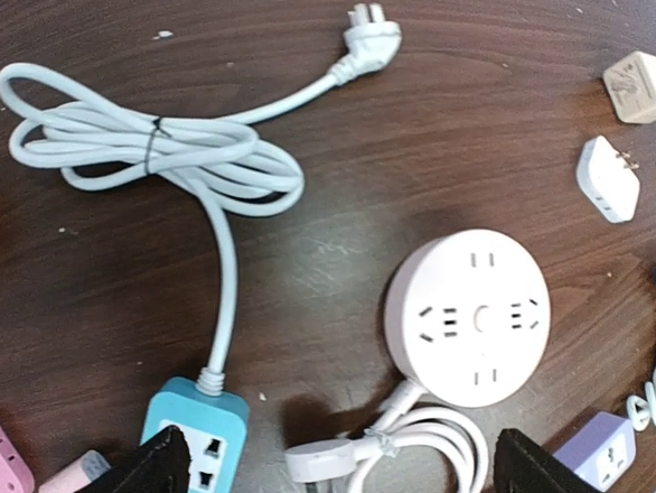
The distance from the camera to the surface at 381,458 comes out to 20 cm.
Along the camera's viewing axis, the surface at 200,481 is 16 cm out.
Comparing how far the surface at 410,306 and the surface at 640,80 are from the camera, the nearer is the surface at 410,306.
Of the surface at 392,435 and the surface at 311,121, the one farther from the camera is the surface at 311,121.
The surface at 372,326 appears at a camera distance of 21 cm.
